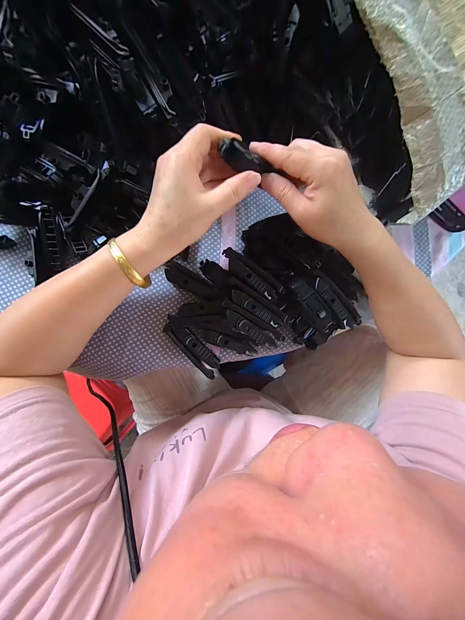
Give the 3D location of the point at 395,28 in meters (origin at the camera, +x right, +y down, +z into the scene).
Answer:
(0.133, -0.229, 0.192)

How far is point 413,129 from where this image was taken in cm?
22.5

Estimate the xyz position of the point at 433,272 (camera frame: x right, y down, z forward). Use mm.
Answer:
(275, -52, 324)

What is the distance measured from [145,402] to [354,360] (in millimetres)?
350

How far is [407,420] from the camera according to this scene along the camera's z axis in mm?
241

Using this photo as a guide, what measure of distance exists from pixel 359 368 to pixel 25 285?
0.478 m

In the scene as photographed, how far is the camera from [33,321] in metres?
0.212

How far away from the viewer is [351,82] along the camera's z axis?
263 mm

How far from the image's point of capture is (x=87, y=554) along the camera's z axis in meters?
0.172

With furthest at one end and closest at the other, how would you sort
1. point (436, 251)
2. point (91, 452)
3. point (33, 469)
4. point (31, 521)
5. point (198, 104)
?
point (436, 251) → point (198, 104) → point (91, 452) → point (33, 469) → point (31, 521)

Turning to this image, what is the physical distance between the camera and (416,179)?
0.798 ft

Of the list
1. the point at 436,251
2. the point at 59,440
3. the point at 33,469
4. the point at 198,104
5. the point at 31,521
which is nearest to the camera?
the point at 31,521

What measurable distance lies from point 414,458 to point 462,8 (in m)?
0.406

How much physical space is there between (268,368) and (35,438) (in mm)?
644

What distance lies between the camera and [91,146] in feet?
0.817

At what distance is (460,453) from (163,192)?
339mm

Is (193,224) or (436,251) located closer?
(193,224)

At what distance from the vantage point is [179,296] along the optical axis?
289 millimetres

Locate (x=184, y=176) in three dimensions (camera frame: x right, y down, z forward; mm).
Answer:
(-38, -107, 189)

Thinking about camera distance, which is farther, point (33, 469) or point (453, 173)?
point (453, 173)

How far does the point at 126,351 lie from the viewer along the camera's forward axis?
0.277 m

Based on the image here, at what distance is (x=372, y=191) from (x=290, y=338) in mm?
221
